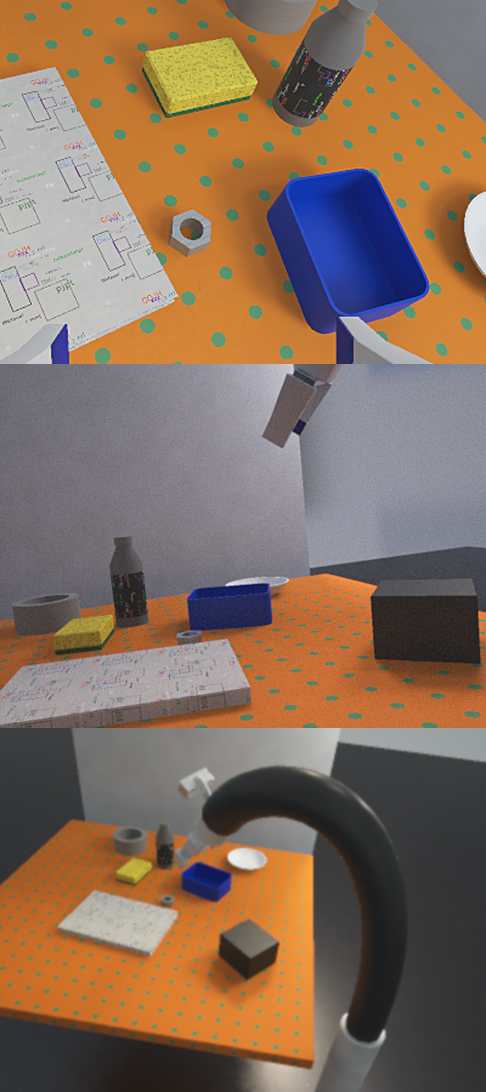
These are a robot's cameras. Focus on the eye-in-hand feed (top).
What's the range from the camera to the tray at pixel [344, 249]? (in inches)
19.5in.
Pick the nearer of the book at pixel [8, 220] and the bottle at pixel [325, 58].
The book.
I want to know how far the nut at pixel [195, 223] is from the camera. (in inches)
18.0in.
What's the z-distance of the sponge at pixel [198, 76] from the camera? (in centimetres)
51.8cm.
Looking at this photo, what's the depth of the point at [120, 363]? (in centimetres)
39.0cm.
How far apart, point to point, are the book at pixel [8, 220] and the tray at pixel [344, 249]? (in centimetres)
28.8cm.
